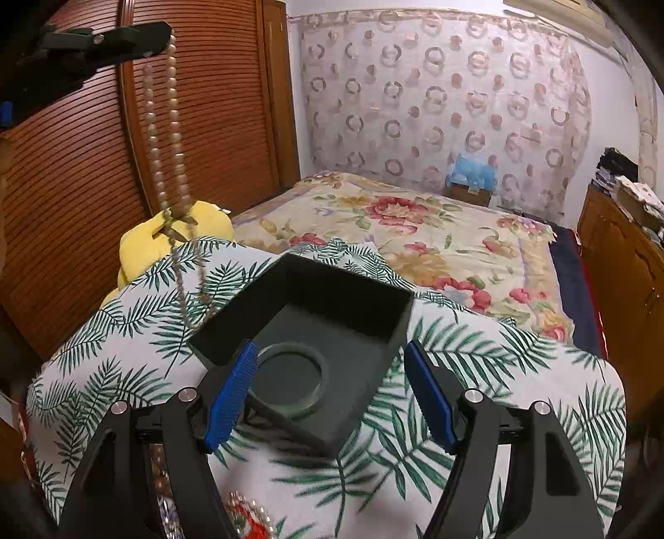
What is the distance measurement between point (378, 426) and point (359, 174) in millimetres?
2144

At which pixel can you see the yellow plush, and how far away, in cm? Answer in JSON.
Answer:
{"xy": [162, 241], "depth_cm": 57.4}

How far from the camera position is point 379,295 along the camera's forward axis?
202mm

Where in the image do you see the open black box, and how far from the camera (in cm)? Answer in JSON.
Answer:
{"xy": [332, 315], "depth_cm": 24.2}

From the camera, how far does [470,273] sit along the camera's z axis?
0.708m

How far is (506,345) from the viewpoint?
0.196 metres

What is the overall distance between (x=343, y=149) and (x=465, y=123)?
1.029 m

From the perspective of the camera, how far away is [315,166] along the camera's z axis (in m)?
2.202

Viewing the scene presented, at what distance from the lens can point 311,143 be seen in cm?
206.7

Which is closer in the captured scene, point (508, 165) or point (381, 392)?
point (381, 392)

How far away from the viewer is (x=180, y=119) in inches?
27.09

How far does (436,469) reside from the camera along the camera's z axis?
0.129 m

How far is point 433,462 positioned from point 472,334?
12.5cm

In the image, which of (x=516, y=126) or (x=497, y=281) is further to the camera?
(x=516, y=126)

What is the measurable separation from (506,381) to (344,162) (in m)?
2.172

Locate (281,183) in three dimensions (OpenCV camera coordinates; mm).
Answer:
(-276, -535, 1339)

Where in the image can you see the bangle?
[291, 382]

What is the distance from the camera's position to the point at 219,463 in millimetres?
141

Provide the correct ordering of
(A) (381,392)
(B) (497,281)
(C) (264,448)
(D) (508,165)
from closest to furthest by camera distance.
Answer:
1. (C) (264,448)
2. (A) (381,392)
3. (B) (497,281)
4. (D) (508,165)

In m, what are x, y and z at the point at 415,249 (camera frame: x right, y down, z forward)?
(0.283, -0.100, 0.819)
